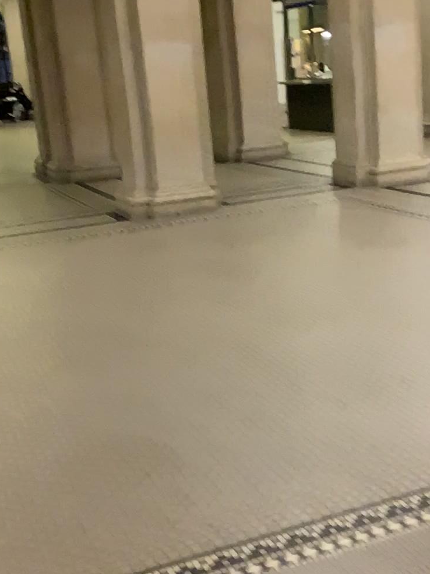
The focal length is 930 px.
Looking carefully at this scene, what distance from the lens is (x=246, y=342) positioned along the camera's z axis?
16.4ft

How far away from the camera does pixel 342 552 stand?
113 inches

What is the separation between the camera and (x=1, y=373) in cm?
488

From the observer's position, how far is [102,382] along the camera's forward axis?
181 inches

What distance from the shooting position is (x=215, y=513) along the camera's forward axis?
3.22 metres

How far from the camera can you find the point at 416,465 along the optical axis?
342 cm

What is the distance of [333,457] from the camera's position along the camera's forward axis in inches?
141

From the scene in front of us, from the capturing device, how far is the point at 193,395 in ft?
14.2

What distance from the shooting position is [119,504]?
3.34 meters
